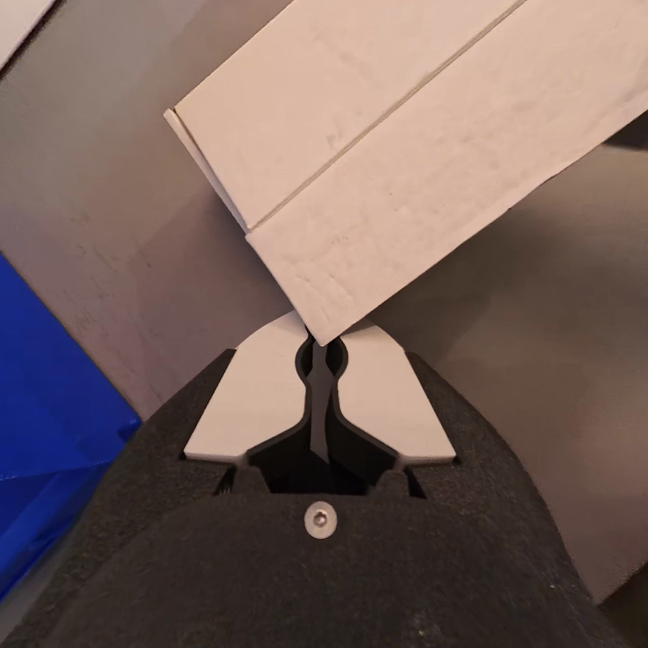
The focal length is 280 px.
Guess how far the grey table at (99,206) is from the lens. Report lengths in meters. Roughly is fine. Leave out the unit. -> 0.21
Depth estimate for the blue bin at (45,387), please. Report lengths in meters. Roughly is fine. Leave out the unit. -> 0.16
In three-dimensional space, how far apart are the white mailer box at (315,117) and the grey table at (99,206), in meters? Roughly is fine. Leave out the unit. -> 0.20
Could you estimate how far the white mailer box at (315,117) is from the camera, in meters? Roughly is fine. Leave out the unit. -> 0.10
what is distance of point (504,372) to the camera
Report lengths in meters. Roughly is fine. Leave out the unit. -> 0.16
